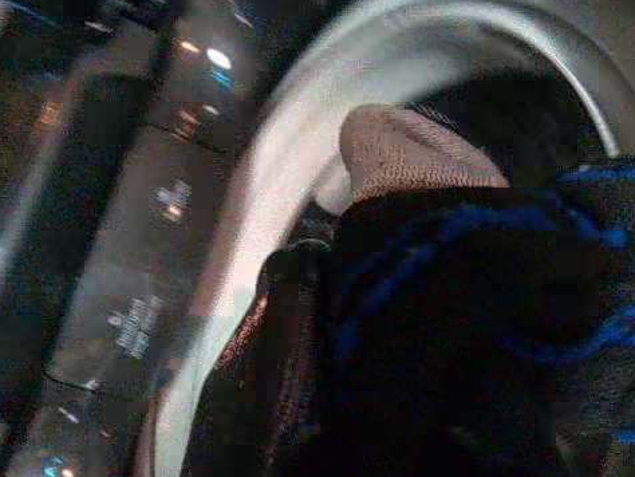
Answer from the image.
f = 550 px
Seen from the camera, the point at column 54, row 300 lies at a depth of 14.2 inches.
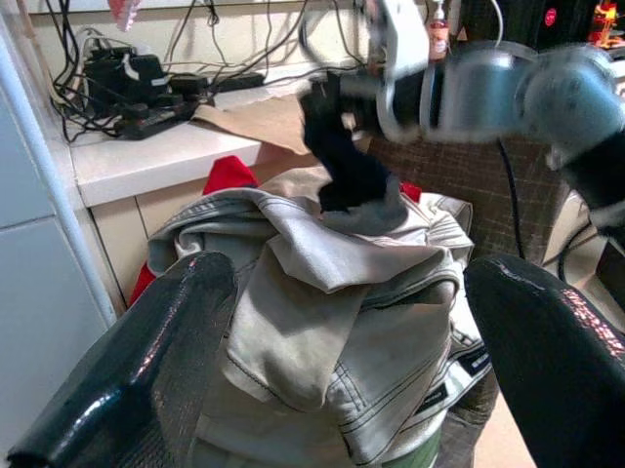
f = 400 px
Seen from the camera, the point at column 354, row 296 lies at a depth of 12.0 inches.
